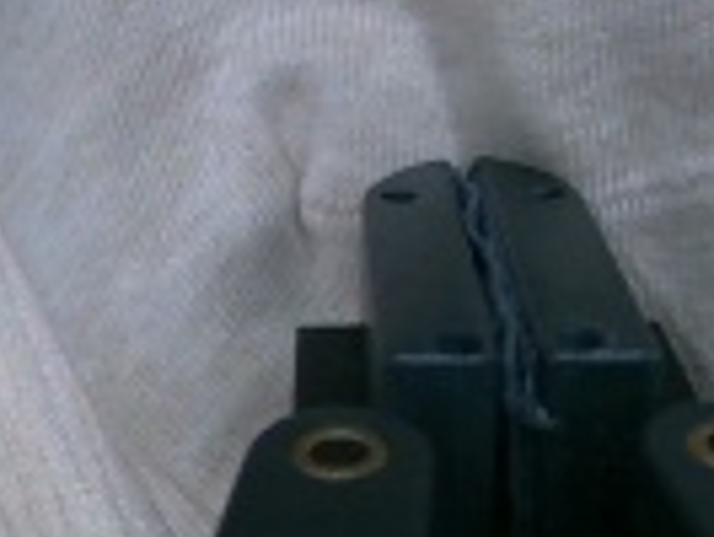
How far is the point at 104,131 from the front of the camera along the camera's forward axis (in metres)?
0.11

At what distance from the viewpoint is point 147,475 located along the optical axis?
0.12 metres

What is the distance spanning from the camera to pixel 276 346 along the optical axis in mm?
103

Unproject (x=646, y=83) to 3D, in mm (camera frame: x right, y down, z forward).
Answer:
(23, -15, 92)

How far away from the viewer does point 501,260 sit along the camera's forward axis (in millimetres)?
77

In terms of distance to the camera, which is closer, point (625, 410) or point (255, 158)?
point (625, 410)

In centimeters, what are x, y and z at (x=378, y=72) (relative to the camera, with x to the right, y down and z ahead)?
(0.2, -1.7, 9.9)

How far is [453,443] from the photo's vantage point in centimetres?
6.6

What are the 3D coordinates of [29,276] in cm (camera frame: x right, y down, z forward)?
(-3.3, 0.1, 11.8)

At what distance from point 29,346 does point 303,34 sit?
4.8 cm

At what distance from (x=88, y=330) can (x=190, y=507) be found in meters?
0.02

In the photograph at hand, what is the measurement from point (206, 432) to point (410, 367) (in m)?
0.04

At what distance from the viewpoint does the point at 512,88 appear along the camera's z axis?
95 mm

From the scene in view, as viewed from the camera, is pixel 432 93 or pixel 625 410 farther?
pixel 432 93

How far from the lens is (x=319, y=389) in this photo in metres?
0.08

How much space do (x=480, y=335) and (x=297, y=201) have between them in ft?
0.13

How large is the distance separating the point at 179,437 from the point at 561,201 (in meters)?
0.04

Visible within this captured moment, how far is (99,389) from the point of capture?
11.9 centimetres

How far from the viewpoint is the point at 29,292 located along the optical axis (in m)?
0.13
